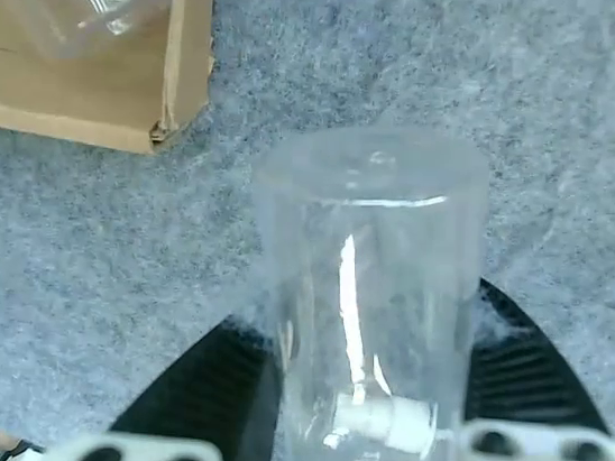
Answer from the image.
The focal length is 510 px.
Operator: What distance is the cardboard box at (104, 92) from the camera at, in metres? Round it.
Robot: 0.14 m
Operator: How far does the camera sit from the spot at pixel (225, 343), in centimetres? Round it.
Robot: 11 cm
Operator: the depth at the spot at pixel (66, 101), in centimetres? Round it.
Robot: 13 cm
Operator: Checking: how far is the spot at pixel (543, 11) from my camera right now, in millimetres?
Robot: 136 mm
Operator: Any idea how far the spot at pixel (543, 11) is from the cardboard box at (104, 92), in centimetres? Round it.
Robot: 12 cm
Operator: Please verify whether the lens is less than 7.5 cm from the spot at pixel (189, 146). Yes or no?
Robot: No
